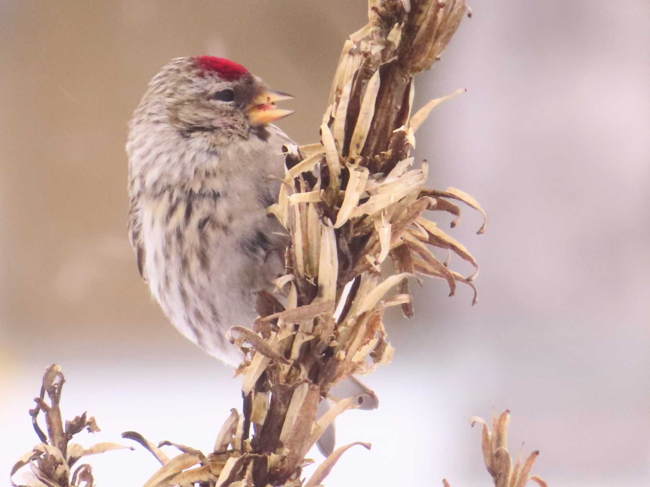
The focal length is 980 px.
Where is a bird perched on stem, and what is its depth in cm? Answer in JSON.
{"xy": [210, 198], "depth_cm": 25.4}
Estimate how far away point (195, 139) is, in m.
0.263
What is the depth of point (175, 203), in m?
0.257
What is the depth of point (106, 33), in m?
0.299
